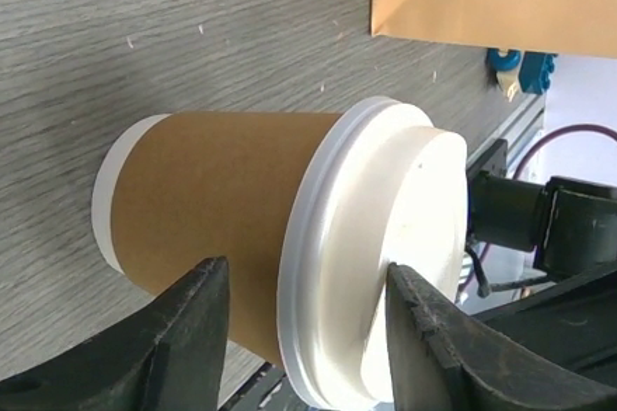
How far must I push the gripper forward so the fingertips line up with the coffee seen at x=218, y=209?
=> 0.018 meters.
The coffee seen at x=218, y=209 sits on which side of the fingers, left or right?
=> Left.
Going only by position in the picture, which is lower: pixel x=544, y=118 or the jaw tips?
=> The jaw tips.
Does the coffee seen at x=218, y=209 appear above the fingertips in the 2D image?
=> Yes.
